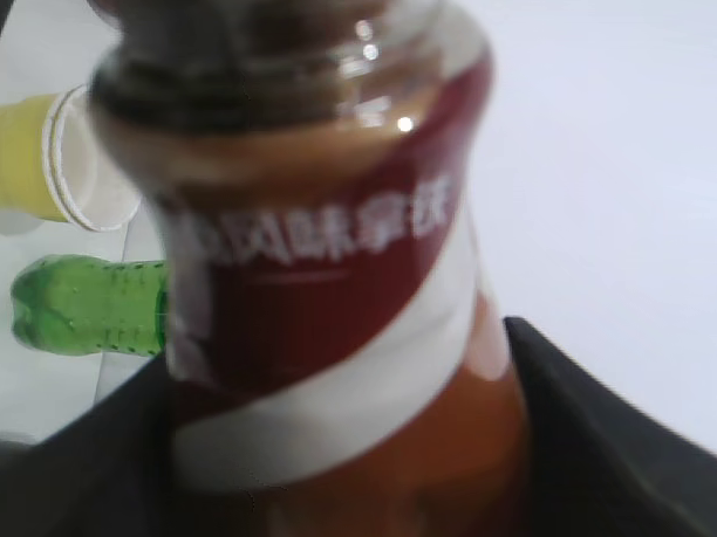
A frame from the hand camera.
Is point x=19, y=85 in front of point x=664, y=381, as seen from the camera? Yes
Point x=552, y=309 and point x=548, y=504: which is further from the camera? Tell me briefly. It's point x=552, y=309.
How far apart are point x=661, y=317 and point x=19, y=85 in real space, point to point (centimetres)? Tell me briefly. I'd say 50.1 cm.
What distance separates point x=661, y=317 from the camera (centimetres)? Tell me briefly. Approximately 48.9 cm.
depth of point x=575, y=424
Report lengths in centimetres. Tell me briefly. Depth: 8.1 cm.
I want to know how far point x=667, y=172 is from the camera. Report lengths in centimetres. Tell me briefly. About 49.4 cm from the camera.
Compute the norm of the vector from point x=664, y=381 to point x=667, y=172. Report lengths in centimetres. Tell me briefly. My estimate is 17.9 cm.
